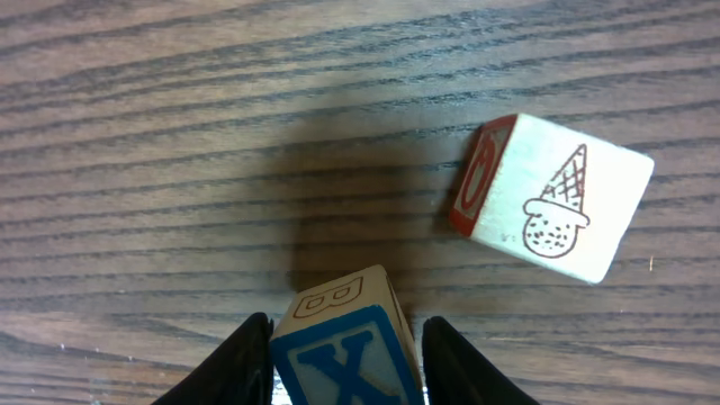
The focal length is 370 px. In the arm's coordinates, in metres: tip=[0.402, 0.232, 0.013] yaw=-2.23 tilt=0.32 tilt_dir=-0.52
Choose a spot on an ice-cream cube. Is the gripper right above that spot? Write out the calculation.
Ice-cream cube: pixel (558, 208)
Where the gripper would land: (355, 334)
Offset right in the picture ≈ 0.044 m
Offset up in the picture ≈ 0.035 m
Picture right, in the arm's axes = (cos(yaw), sin(yaw)) = (cos(-2.23), sin(-2.23)) = (-0.612, -0.790)
Picture up, in the arm's axes = (-sin(yaw), cos(yaw)) = (0.790, -0.612)
Move = offset right · picture right + offset up · picture up = 0.044 · (-0.612, -0.790) + 0.035 · (0.790, -0.612) = (0.001, -0.056) m
Goal = tip + move = (0.402, 0.232) + (0.001, -0.056) = (0.403, 0.176) m
Distance to move = √(0.001² + (-0.056)²) = 0.056 m
Lined up (within 0.02 m)? 0.056 ≥ 0.02, so no
